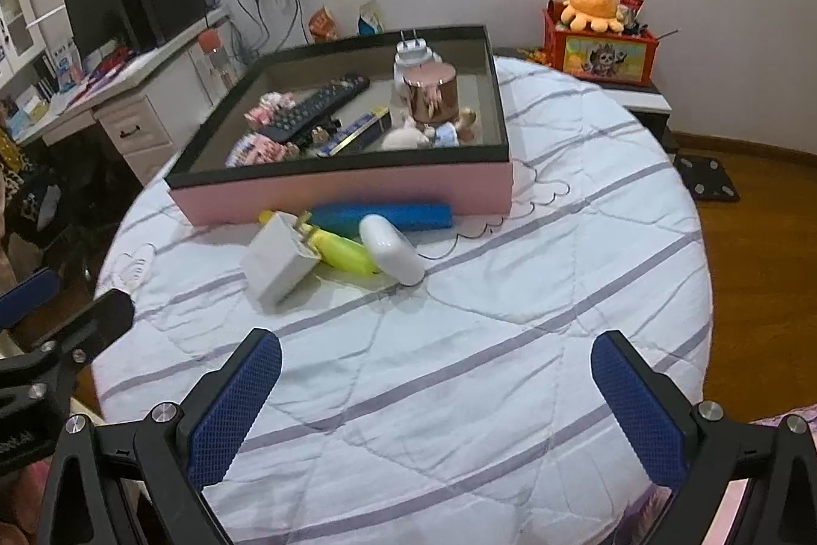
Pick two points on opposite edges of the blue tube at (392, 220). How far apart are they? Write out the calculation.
Real size ≈ 10.1 cm
Edge pixels: (310, 220), (452, 220)
Size in pixels = 452 − 310 = 142 px
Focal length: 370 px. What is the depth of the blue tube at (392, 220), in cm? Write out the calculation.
Depth = focal length × real size ÷ size in pixels = 370 × 10.1 ÷ 142 = 26.3 cm
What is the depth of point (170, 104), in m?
0.895
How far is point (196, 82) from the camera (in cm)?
100.4
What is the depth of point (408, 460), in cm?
16.1
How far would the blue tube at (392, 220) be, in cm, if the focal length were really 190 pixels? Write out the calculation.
Depth = focal length × real size ÷ size in pixels = 190 × 10.1 ÷ 142 = 13.5 cm
